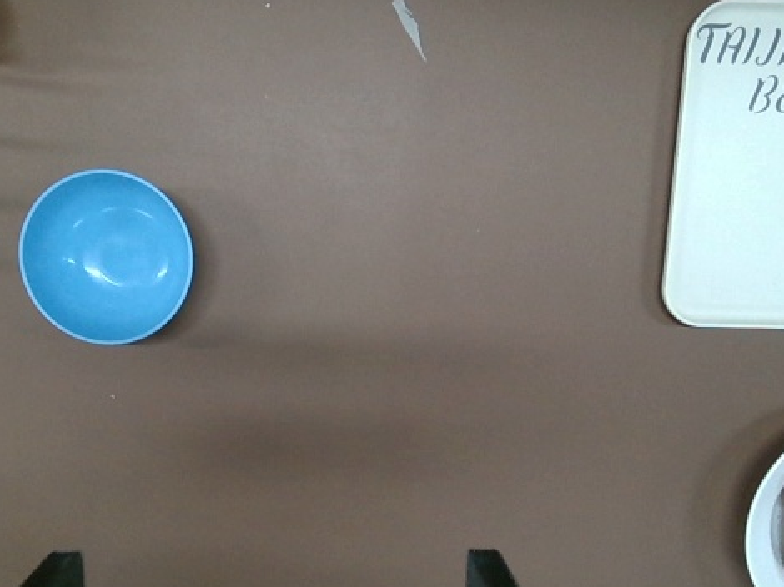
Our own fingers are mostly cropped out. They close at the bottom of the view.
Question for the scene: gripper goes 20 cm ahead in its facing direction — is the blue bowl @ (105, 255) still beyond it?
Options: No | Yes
Yes
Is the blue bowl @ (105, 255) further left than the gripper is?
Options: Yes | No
Yes
